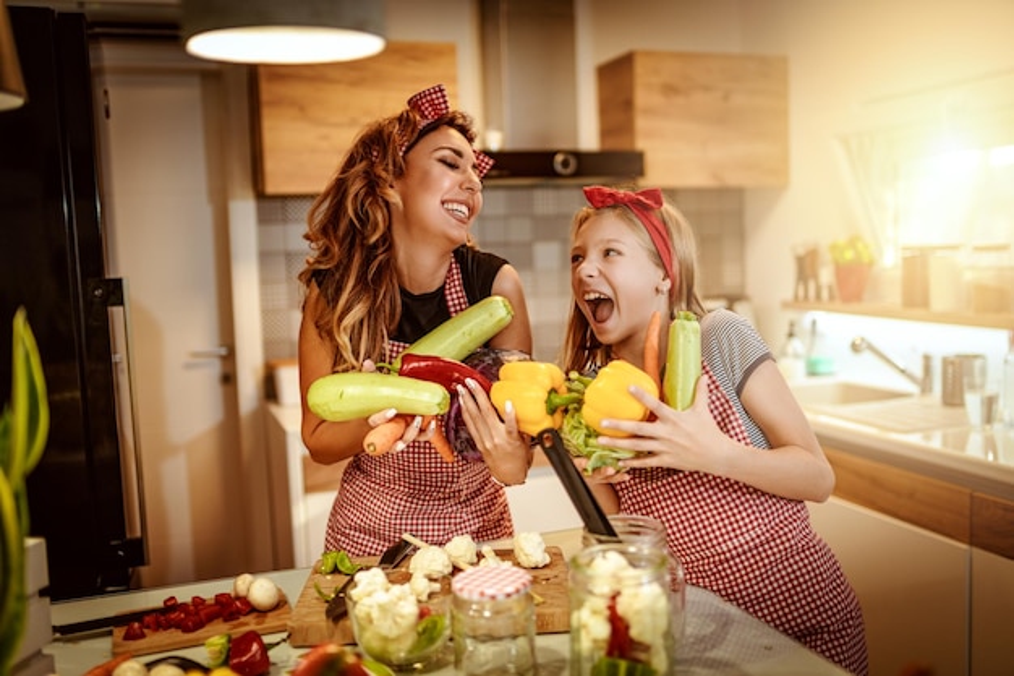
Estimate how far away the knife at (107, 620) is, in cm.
130.0
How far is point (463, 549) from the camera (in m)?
1.363
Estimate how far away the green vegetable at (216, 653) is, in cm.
114.1
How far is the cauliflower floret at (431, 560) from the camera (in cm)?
130.1
